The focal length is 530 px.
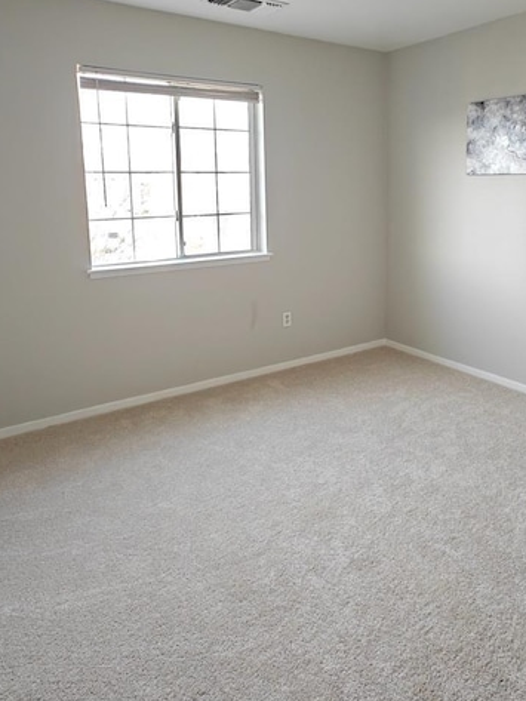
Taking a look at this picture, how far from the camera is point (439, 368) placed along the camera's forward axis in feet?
13.2

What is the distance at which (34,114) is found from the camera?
2947 millimetres

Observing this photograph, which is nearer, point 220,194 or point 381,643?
point 381,643

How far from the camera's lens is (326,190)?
398 cm

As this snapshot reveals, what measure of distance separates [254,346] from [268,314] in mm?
255

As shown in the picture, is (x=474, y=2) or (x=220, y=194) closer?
(x=474, y=2)

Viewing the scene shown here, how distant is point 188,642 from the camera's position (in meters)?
1.87

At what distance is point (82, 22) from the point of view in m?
2.93

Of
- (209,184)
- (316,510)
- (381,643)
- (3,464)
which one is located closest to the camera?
(381,643)

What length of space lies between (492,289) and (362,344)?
51.7 inches

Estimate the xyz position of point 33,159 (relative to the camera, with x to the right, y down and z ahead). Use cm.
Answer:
(-128, -110, 301)

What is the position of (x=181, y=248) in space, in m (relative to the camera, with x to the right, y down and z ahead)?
(-0.54, -0.73, 3.66)

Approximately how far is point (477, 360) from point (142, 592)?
2.74m

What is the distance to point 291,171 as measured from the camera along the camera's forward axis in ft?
12.4

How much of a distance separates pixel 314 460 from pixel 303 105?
99.4 inches

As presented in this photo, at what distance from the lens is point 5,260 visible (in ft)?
10.2

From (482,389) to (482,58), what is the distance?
2.29m

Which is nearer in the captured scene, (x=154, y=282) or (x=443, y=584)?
(x=443, y=584)

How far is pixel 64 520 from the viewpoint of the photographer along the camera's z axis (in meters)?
2.54

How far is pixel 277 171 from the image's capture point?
3720mm

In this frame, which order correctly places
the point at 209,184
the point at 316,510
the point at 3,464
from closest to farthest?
the point at 316,510
the point at 3,464
the point at 209,184

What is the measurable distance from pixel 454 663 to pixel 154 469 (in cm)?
166

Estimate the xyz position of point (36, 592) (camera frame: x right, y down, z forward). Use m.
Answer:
(-0.77, 0.81, 2.14)
